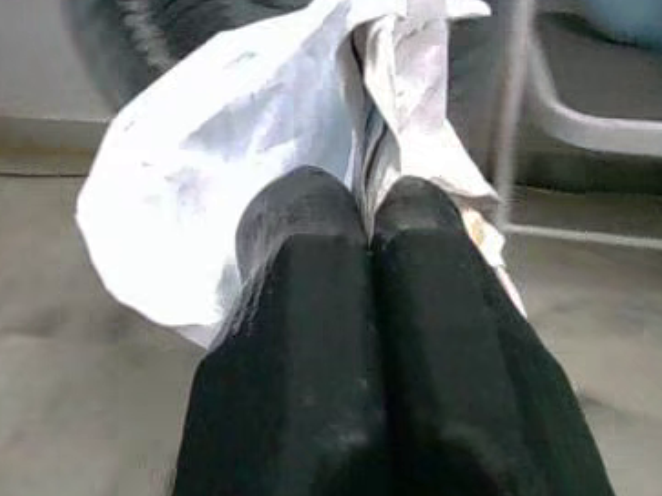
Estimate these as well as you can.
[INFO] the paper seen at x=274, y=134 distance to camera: 0.11m
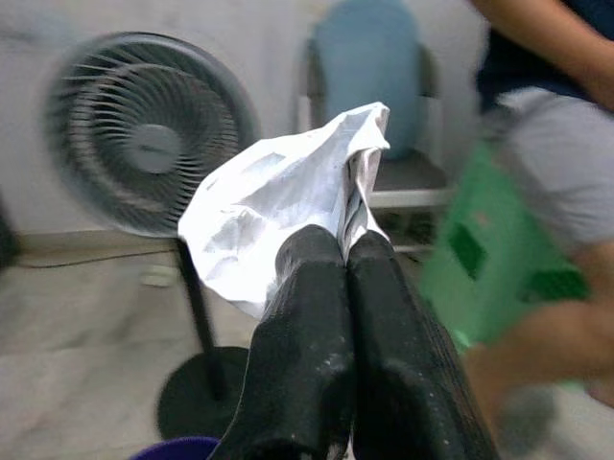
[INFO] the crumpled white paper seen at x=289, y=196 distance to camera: 0.12m
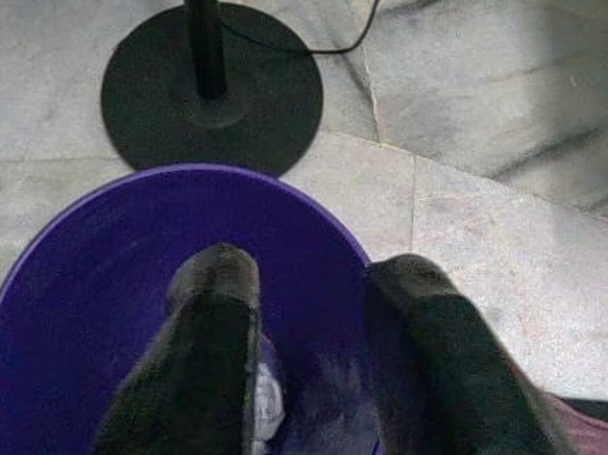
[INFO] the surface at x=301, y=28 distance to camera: 0.78m
